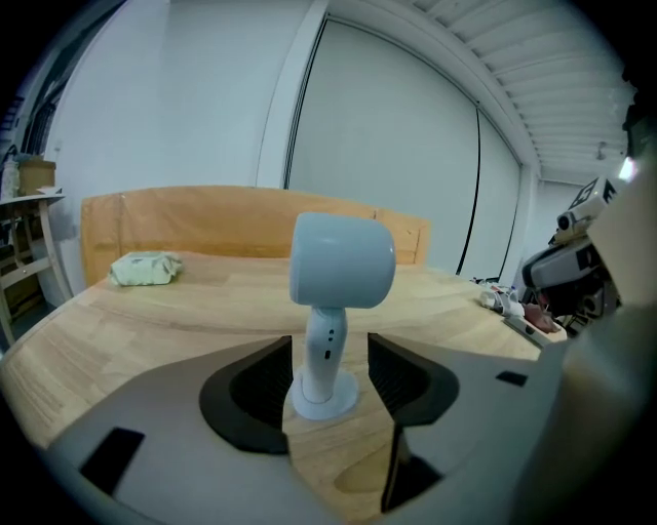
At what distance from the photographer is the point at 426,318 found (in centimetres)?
30.1

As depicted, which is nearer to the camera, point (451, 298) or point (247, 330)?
point (247, 330)

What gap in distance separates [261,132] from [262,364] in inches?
30.06

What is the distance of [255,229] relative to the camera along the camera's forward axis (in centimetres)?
56.1

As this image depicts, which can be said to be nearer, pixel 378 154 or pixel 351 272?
pixel 351 272

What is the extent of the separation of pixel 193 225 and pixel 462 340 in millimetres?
884

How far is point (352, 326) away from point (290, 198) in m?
0.51

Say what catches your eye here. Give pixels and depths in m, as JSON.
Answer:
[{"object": "upright fan", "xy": [341, 257], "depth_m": 0.073}]

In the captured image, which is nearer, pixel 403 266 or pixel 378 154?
pixel 403 266

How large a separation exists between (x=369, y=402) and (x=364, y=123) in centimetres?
122.0

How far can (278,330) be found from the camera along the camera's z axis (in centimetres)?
22.4

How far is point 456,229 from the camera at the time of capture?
1184 millimetres

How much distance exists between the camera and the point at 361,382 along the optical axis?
0.15 meters

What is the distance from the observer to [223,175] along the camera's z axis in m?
0.51

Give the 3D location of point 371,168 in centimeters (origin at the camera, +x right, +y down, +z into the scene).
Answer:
(25.7, -58.0, 86.9)

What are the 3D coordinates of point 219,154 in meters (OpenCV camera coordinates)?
(-0.453, -0.438, 0.478)

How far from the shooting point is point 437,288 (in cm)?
49.1

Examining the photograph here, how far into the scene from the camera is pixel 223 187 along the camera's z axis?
19.27 inches
